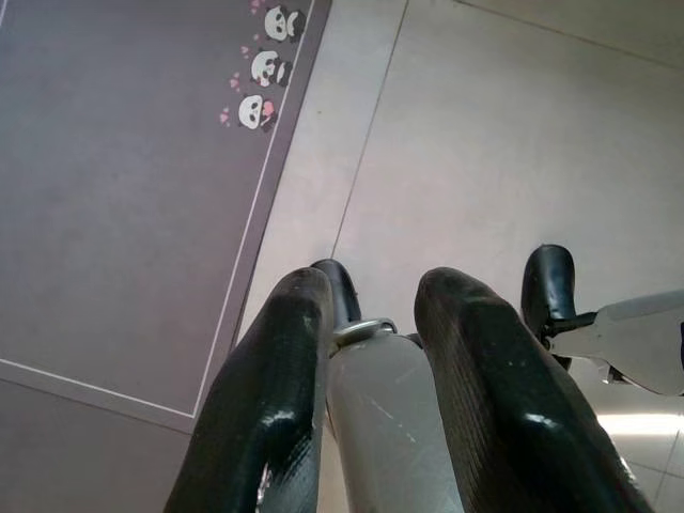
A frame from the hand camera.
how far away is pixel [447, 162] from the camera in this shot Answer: Looks like 63.8 cm.
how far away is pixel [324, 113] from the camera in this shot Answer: Looks like 62.7 cm.
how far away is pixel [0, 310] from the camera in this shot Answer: Looks like 62.3 cm.
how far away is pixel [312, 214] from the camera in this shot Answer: Looks like 63.5 cm.
